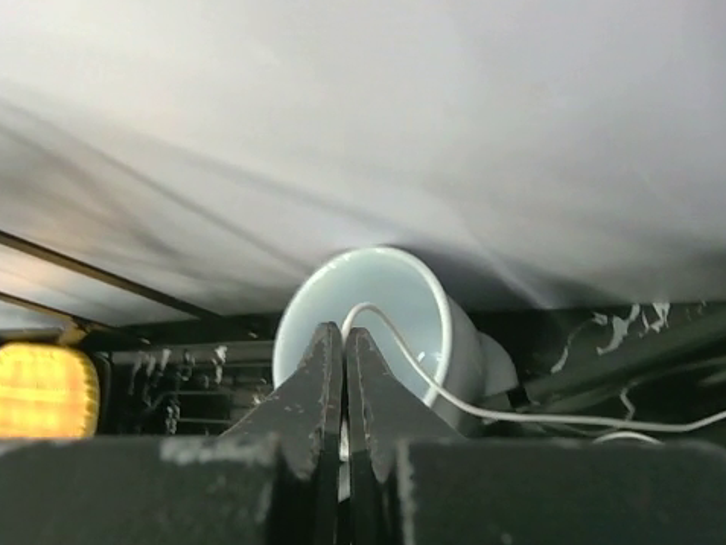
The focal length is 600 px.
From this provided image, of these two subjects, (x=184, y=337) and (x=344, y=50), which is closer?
(x=344, y=50)

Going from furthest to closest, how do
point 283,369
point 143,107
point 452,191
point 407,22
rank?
point 283,369 > point 452,191 > point 143,107 > point 407,22

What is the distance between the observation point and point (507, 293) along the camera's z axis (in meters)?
0.288

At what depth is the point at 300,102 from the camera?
16.4 centimetres

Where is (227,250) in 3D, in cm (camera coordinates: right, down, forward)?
(-6.5, -1.1, 28.6)

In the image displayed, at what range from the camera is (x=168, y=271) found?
1.088ft

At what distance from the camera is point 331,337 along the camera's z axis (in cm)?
13.3

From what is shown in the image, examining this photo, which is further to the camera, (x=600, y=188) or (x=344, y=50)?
(x=600, y=188)

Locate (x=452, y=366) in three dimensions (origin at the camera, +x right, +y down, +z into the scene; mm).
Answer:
(33, 35, 224)

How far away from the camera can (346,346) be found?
128mm

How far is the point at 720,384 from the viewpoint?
9.36 inches

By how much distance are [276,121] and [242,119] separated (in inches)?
0.41

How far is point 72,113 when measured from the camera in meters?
0.184

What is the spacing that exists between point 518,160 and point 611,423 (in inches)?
5.44

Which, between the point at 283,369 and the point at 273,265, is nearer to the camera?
the point at 283,369

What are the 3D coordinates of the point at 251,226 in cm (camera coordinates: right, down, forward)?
(-4.7, -2.0, 25.3)

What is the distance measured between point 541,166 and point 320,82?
7.1cm

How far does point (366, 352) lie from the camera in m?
0.121

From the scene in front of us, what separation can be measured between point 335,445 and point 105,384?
1.220ft

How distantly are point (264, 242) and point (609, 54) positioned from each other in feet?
0.569

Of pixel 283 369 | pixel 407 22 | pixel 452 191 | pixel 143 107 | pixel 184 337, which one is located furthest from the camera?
pixel 184 337

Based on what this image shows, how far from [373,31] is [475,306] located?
20.1 centimetres

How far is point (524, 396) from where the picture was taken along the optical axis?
219 mm
